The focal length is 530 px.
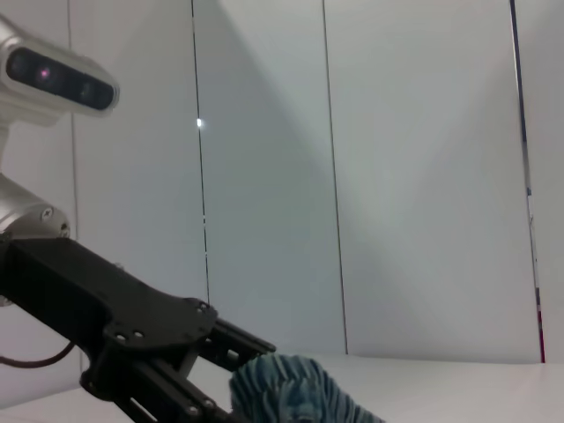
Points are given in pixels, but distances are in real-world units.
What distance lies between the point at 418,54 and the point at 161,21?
0.586 meters

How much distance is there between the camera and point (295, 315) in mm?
1204

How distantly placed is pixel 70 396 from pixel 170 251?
0.363m

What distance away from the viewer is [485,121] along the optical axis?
995 millimetres

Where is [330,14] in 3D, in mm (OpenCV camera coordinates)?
(90, -423, 1145)

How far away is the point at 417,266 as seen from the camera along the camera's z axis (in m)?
1.061

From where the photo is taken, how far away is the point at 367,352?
1117 millimetres

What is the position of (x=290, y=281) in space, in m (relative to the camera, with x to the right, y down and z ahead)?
(0.006, 0.156, 1.206)

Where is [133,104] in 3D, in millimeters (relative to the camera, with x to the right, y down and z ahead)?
(-330, -232, 1148)

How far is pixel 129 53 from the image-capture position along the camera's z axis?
114.7cm

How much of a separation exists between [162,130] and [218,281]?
38.0 centimetres

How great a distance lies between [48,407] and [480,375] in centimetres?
73.5

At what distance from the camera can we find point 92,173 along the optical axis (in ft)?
3.453

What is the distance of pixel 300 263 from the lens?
46.92 inches

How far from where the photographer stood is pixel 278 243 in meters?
1.217

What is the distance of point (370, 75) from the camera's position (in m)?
1.103

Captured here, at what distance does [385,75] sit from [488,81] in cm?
20.0

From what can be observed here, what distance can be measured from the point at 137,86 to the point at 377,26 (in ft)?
1.716
